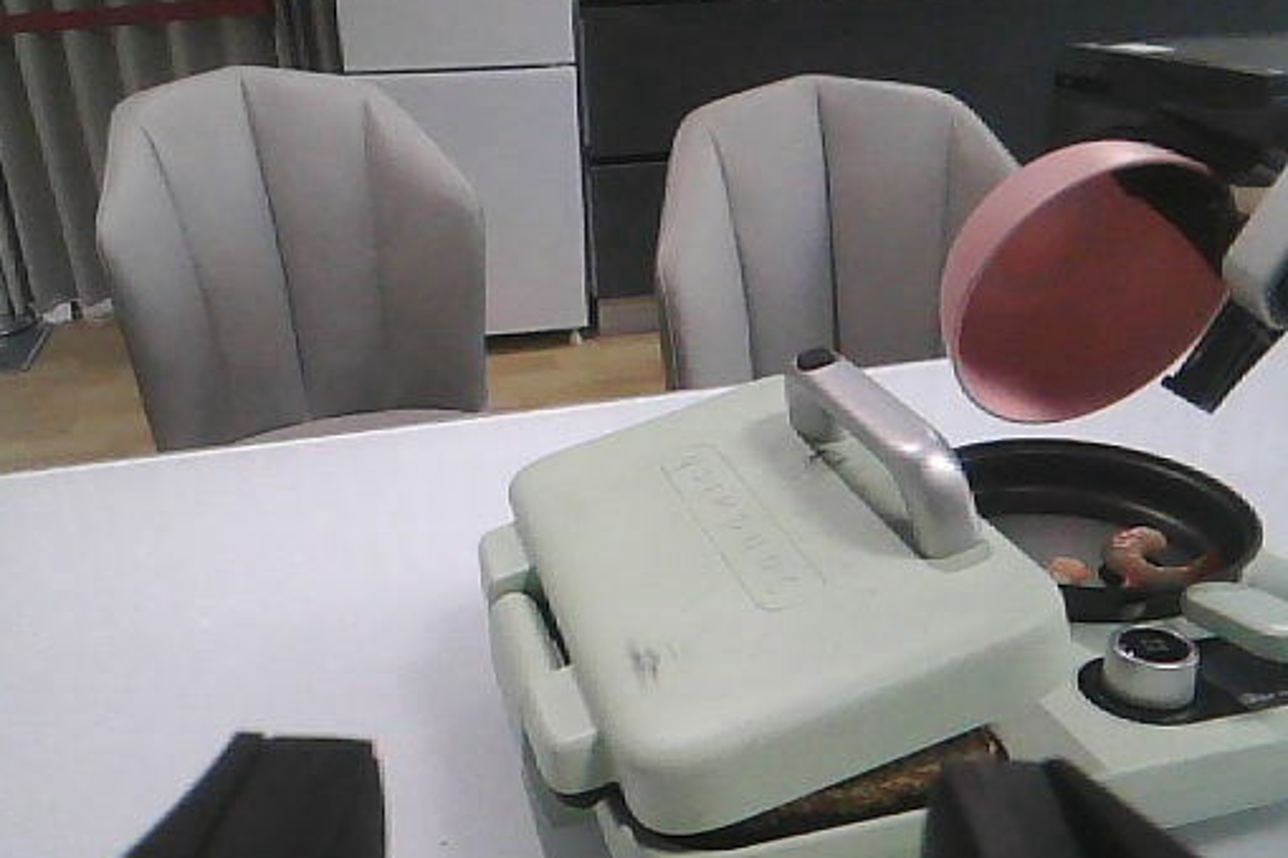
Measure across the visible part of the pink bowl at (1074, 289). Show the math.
True span ~ 12.0 cm
Edge pixels: (1084, 143), (1084, 413)
Span in the image = 413 - 143 = 270 px
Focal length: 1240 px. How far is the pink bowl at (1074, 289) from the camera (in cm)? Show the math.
Distance from the camera = focal length * true span / span in the image = 1240 * 12.0 / 270 = 55.1 cm
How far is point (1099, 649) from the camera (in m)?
0.51
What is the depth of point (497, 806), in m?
0.53
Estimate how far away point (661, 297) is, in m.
1.35
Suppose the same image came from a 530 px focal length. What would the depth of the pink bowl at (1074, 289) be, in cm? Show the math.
Distance from the camera = focal length * true span / span in the image = 530 * 12.0 / 270 = 23.6 cm
